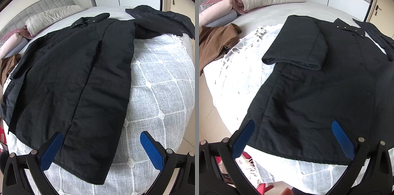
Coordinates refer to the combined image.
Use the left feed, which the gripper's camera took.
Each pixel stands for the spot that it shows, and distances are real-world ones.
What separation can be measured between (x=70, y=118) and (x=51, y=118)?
0.05m

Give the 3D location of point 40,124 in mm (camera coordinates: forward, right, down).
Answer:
(172, -129, 57)

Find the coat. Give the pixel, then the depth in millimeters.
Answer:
[71, 75], 214 millimeters

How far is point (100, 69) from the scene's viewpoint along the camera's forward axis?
0.20 m

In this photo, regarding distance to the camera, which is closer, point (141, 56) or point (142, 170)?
point (142, 170)

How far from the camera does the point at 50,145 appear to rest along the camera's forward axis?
0.08 m

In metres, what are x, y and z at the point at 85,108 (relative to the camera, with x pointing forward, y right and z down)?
(0.162, -0.021, 0.019)

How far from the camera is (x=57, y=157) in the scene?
0.413 feet

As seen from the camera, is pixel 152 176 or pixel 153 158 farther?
pixel 152 176

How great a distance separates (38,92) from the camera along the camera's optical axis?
222mm

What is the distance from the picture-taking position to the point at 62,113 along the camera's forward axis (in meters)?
0.17

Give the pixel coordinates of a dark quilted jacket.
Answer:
[161, 18]

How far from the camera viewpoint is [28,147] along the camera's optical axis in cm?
16.0

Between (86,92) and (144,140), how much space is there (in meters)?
0.13

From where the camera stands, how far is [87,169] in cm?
10.5

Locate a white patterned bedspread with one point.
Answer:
(161, 90)

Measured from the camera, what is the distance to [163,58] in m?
0.21

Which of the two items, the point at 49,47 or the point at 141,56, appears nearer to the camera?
the point at 141,56

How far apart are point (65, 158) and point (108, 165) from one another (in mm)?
70

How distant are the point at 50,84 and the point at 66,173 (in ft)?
0.70
